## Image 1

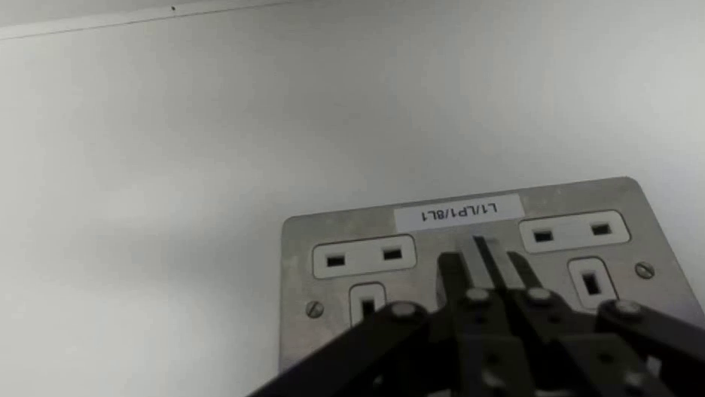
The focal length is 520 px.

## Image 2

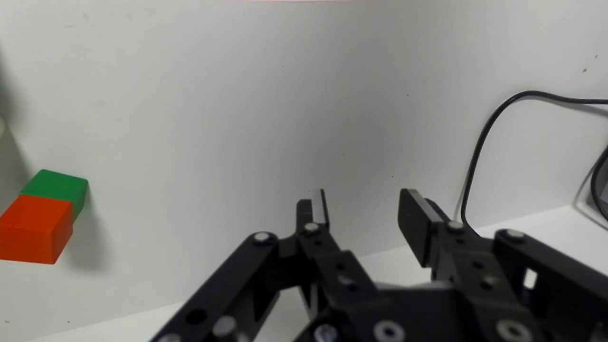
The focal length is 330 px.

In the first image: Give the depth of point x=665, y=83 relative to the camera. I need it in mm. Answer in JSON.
{"estimate_mm": 236}
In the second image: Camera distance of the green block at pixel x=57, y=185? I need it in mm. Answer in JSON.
{"estimate_mm": 383}
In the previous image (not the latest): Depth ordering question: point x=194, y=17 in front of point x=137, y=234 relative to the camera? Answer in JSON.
{"estimate": false}
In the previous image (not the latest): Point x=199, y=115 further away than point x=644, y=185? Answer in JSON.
{"estimate": true}
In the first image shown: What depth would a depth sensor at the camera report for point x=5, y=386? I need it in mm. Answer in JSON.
{"estimate_mm": 187}
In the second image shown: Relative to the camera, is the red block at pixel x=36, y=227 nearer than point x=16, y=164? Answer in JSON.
{"estimate": true}
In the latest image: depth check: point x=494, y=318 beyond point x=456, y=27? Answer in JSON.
{"estimate": false}
